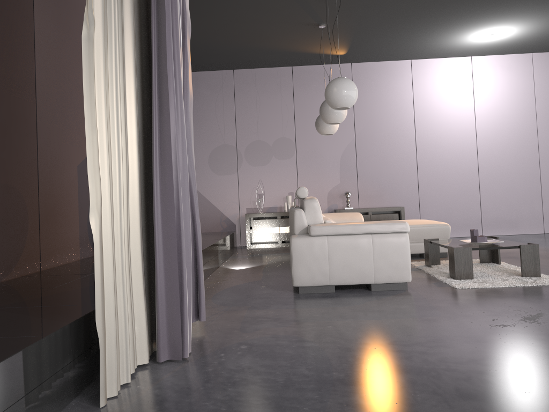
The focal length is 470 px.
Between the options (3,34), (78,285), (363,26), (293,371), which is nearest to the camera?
(293,371)

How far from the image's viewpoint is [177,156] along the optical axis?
236 cm

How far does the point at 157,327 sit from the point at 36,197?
1884 millimetres

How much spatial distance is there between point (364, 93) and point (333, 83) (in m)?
3.88

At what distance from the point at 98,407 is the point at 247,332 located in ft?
3.45

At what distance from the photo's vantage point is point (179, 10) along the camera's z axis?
2.66 metres

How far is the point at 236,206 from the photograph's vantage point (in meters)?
8.00

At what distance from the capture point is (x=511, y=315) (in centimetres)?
281

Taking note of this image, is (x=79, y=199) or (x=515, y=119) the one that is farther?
(x=515, y=119)

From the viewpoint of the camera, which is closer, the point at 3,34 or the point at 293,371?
the point at 293,371

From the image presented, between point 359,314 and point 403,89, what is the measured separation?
574cm

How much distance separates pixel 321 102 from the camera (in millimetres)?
8005

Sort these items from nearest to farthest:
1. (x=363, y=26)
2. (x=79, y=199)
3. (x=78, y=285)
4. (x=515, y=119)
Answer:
(x=78, y=285) < (x=79, y=199) < (x=363, y=26) < (x=515, y=119)

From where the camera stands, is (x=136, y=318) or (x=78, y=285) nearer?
(x=136, y=318)

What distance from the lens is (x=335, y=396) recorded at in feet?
5.85

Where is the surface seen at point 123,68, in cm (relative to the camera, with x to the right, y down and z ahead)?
(-68, -51, 215)

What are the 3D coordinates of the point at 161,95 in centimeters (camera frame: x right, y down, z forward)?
(-54, -41, 226)

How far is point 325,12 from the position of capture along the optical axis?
5762mm

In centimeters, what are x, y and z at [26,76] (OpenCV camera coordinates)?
(-181, -78, 347)

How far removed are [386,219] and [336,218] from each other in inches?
63.7

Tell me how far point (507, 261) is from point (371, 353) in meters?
3.35

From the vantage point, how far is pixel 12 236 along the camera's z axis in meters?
3.20

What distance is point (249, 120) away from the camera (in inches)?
316
